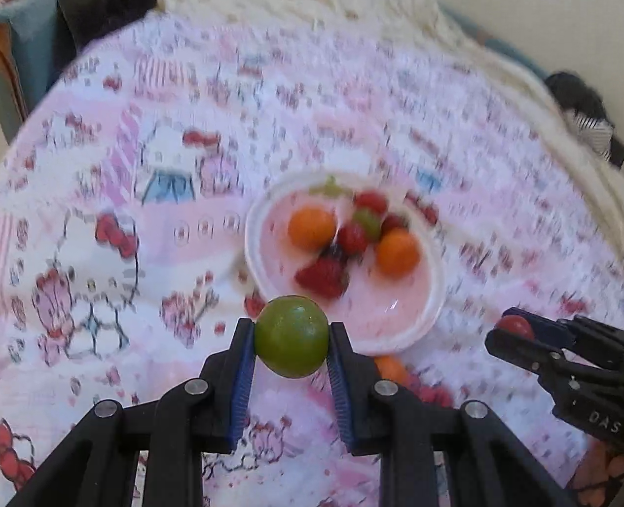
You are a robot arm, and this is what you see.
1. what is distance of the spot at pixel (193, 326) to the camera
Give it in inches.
Around 8.4 in.
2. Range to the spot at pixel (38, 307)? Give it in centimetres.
The camera is 16.3 cm from the spot at pixel (38, 307).
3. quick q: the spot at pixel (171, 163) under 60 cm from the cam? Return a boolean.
true
